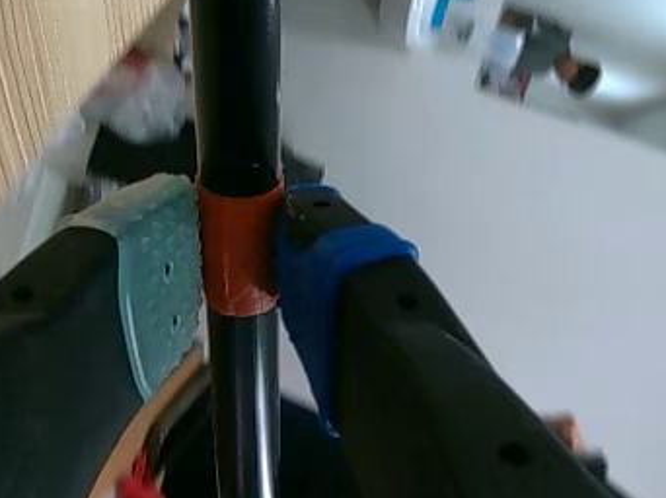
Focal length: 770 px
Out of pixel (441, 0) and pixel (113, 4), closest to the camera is pixel (113, 4).
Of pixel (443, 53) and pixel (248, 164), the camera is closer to pixel (248, 164).
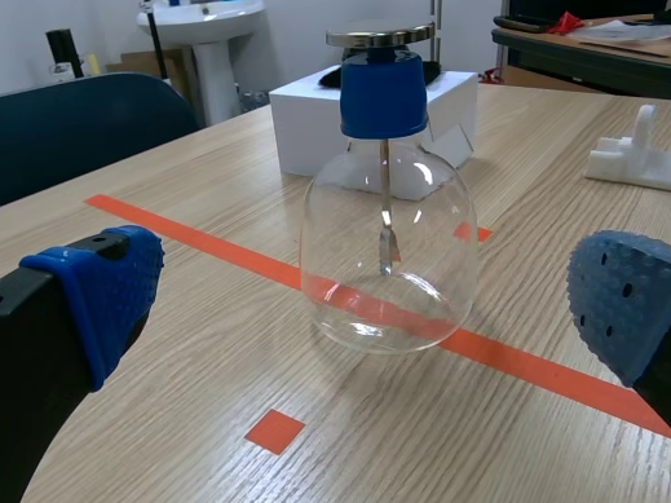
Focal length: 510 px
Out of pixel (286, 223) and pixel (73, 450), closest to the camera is pixel (73, 450).
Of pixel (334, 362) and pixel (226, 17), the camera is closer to pixel (334, 362).
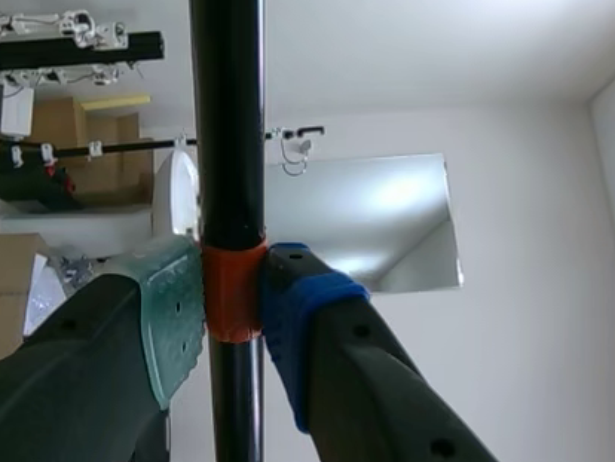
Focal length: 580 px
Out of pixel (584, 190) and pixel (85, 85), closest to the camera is pixel (85, 85).
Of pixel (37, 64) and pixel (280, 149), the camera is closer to pixel (37, 64).
